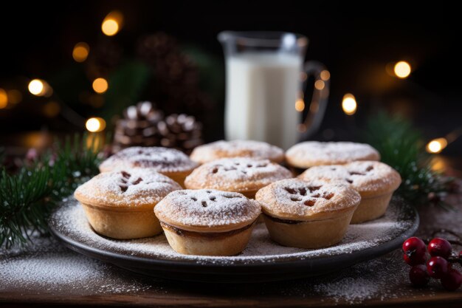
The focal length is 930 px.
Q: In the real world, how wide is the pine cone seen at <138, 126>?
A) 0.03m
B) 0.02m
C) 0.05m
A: C)
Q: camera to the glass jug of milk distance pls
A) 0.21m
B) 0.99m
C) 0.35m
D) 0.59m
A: B)
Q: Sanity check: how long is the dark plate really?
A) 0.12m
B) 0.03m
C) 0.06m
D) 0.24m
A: D)
